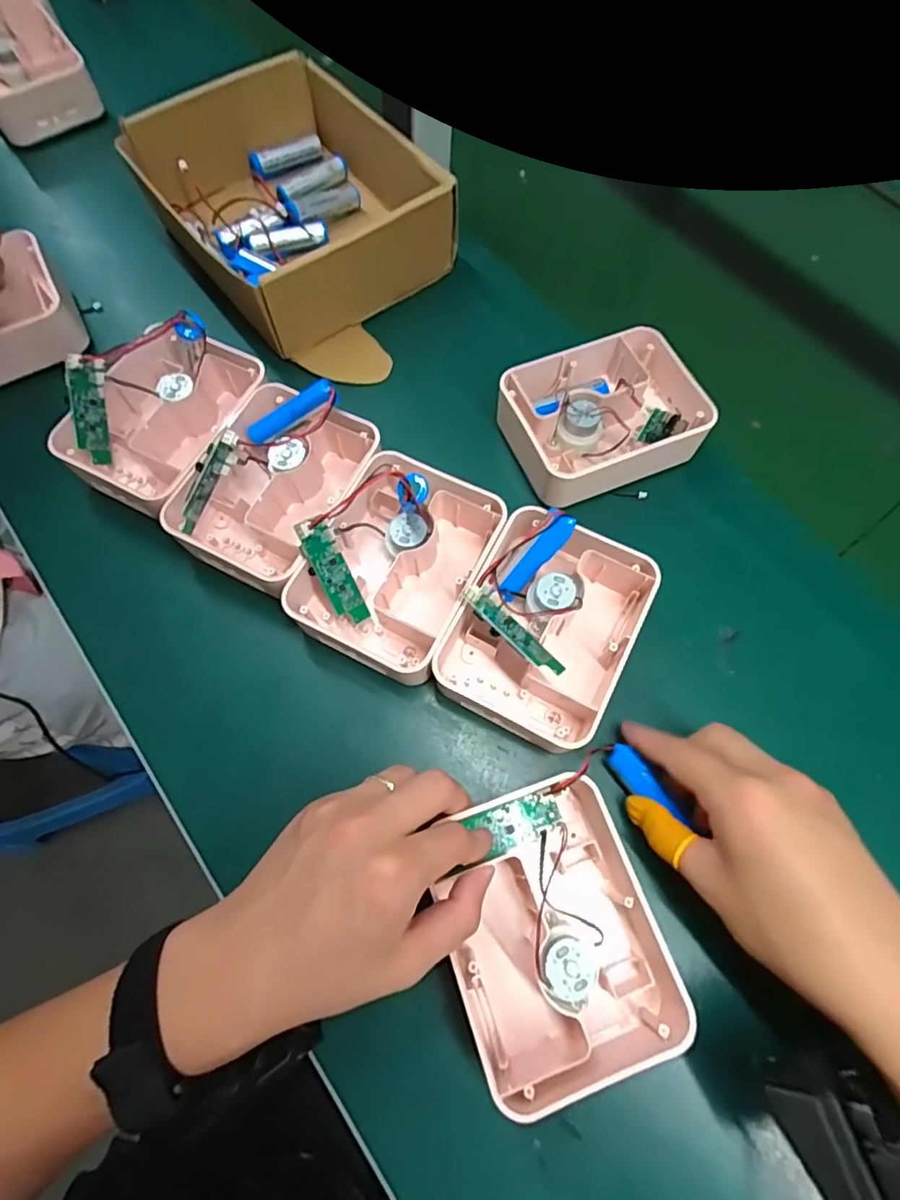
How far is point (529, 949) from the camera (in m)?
0.265
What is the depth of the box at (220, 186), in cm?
46.1
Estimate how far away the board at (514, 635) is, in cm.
31.6
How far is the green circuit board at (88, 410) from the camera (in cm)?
38.2
